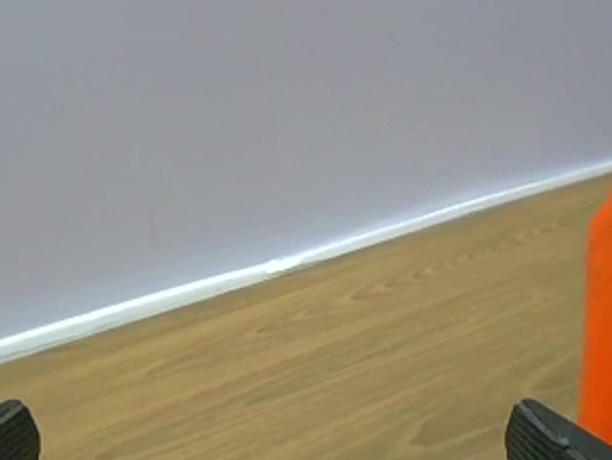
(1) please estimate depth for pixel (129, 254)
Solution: 72.0 cm or so.
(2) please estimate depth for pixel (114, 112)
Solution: 66.0 cm or so.
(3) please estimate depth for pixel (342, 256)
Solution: 78.8 cm or so.
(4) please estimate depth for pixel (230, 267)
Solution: 77.5 cm or so.
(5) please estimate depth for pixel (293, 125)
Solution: 74.2 cm or so.
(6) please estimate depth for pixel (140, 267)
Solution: 73.0 cm or so.
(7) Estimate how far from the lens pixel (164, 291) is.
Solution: 74.5 cm.
